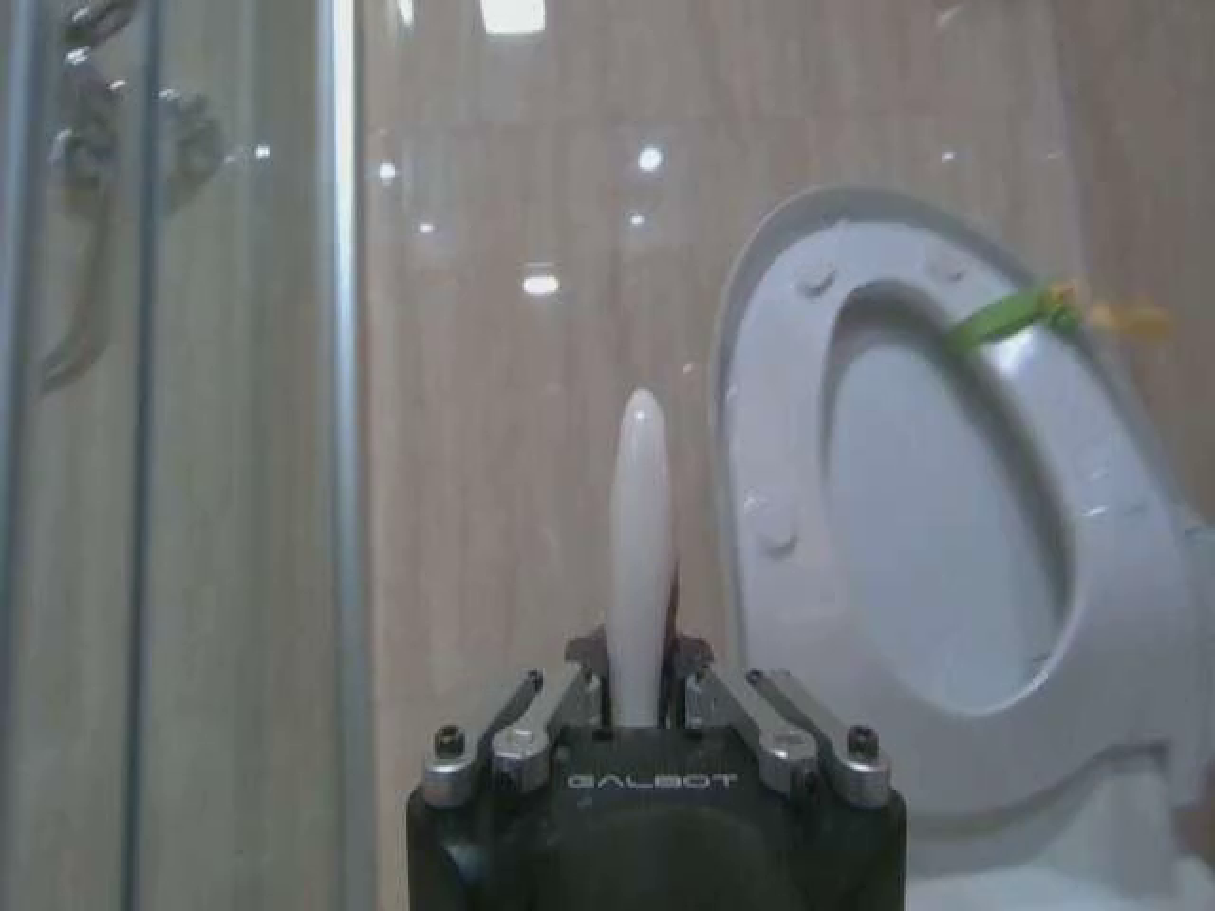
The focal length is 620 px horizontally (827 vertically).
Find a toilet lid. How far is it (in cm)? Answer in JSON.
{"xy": [955, 555], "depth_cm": 55.4}
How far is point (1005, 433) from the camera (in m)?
0.56
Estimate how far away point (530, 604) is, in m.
0.76
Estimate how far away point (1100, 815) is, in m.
0.44
